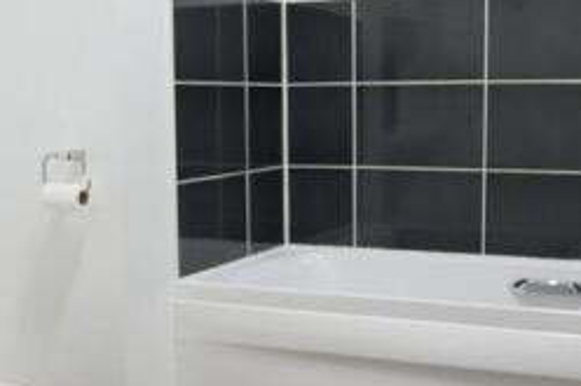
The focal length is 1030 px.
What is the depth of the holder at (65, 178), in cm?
239.2
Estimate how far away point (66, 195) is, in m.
2.328
